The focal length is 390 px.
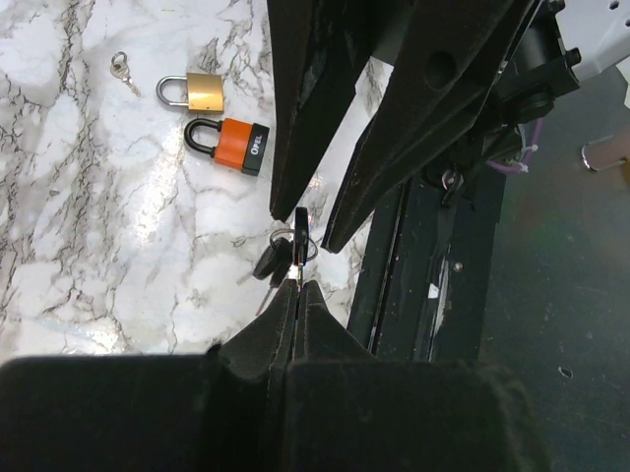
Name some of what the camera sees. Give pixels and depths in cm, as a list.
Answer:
- orange-and-black padlock (238, 143): 34.3 cm
- small silver key (121, 69): 33.9 cm
- brass padlock (204, 90): 35.0 cm

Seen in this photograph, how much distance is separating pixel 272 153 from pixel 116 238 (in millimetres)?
159

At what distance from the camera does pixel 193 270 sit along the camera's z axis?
33.2 cm

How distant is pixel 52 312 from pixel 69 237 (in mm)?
59

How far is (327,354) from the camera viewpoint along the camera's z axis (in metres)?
0.079

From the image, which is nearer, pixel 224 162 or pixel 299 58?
pixel 299 58

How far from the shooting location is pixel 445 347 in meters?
0.408

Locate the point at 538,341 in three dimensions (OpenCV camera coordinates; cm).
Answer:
(26.4, 12.0, 45.5)

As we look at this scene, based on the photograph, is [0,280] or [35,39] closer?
[0,280]

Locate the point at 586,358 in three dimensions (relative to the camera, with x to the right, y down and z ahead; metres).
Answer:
(0.337, 0.148, 0.479)

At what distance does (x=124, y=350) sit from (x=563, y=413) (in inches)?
18.97

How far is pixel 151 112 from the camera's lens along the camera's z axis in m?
0.342

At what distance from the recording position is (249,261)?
1.152 ft

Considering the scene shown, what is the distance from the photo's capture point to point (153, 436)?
1.19 inches

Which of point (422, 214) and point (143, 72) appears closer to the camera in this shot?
point (143, 72)

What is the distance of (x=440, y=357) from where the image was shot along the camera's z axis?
1.325ft

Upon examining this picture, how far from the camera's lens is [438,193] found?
0.440 meters

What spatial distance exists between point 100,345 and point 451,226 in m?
0.363
